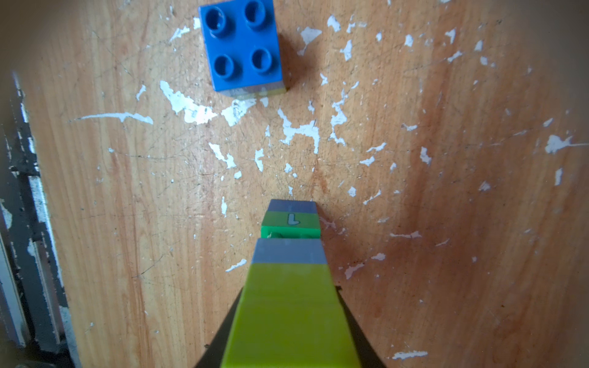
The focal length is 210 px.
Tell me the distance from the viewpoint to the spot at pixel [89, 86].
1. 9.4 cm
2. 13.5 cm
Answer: 2. 13.5 cm
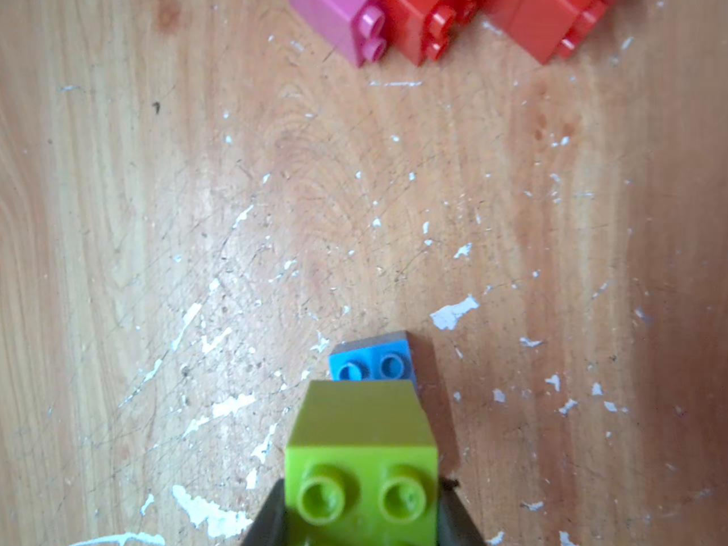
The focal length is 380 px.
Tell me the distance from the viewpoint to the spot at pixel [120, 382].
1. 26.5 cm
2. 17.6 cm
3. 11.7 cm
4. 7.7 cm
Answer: 2. 17.6 cm
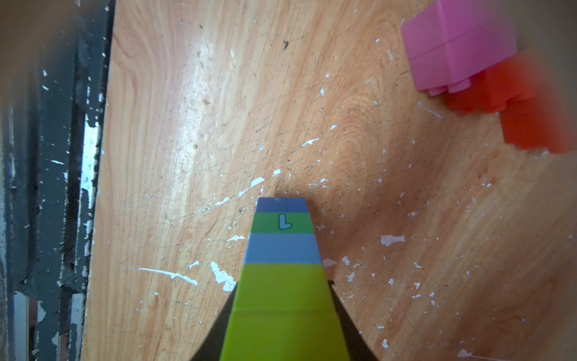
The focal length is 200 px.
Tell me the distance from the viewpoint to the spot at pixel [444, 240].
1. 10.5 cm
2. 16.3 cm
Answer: 2. 16.3 cm
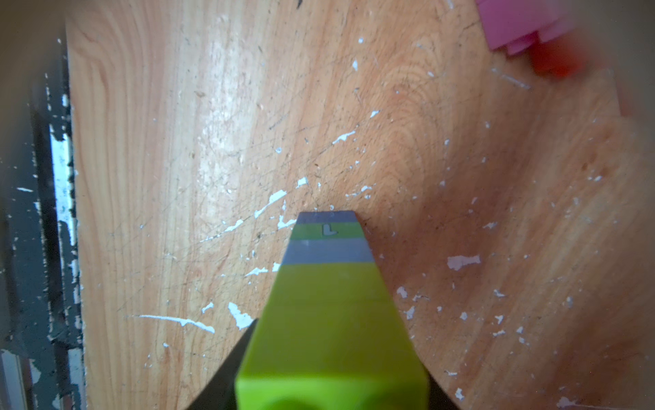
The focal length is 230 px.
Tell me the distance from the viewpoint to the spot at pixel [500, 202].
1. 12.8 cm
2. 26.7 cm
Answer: 1. 12.8 cm
